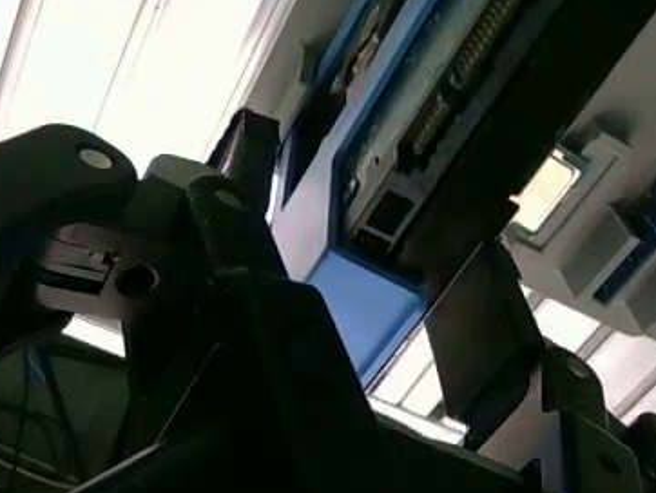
**Question:** At what distance from the camera does pixel x=361, y=174 appear? In inches, please. Tell me briefly.
**Answer:** 5.5 inches from the camera.

**Question:** Can you tell me whether pixel x=327, y=51 or pixel x=557, y=334 is closer to the camera? Answer in a sentence.
**Answer:** Pixel x=327, y=51 sits closer.

**Question:** How far back is pixel x=457, y=410 relative to pixel x=64, y=251, as seen by the camera? In inches, please. Tell me briefly.
**Answer:** Close to 1.2 inches.

**Question:** Range to pixel x=38, y=149? In inches, please. Answer in a sentence.
**Answer:** I'd say 3.8 inches.

**Question:** What distance separates pixel x=145, y=376 from the camera? In inches, please. Answer in a sentence.
**Answer:** It's 4.0 inches away.

**Question:** Tell me how far it is between pixel x=38, y=149 and pixel x=457, y=410. In inches, please. Answer in a sentence.
**Answer:** The distance is about 3.2 inches.

**Question:** Work out how far pixel x=64, y=251 is from pixel x=361, y=174. In inches, please. Tell me briefly.
**Answer:** Roughly 2.4 inches.

